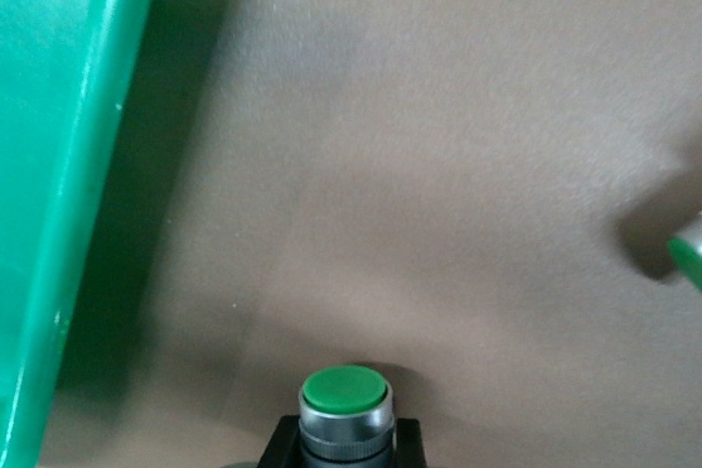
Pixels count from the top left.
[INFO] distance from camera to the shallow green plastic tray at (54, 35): 5.2 in
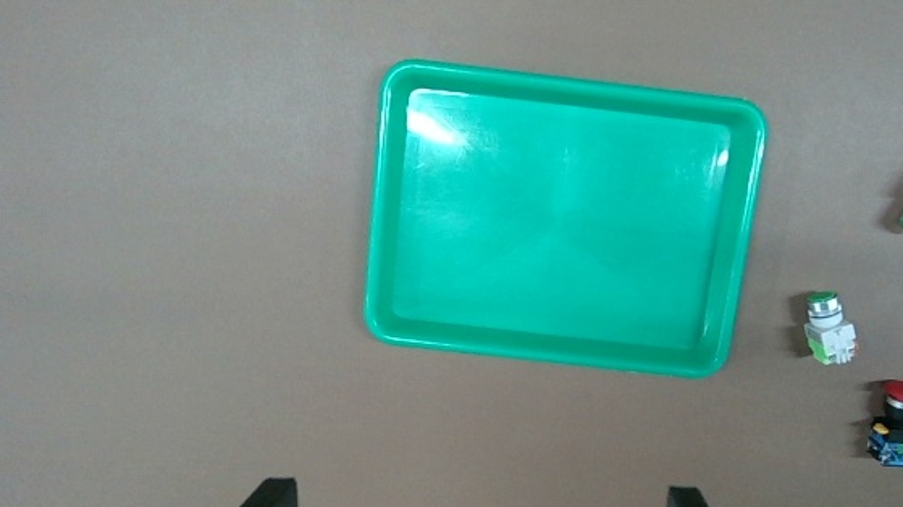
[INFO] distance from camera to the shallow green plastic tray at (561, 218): 22.8 in
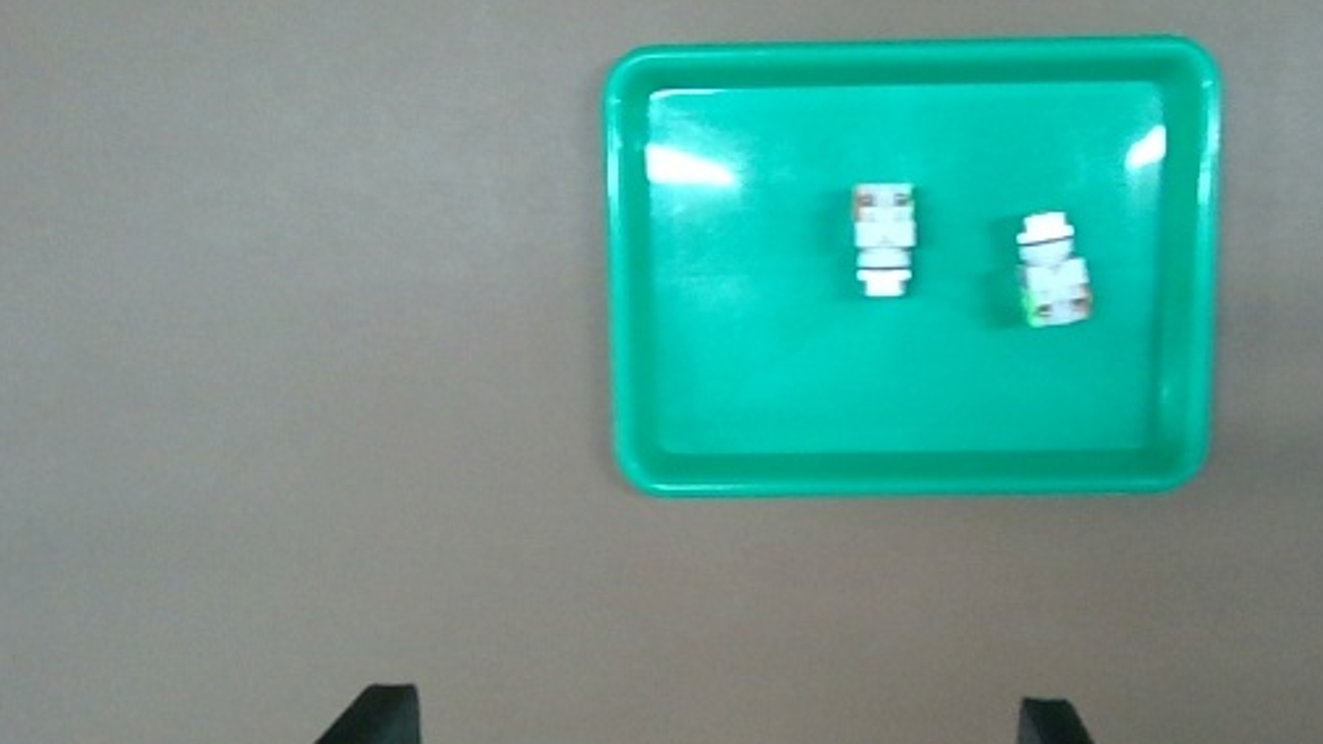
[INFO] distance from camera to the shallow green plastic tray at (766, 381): 23.7 in
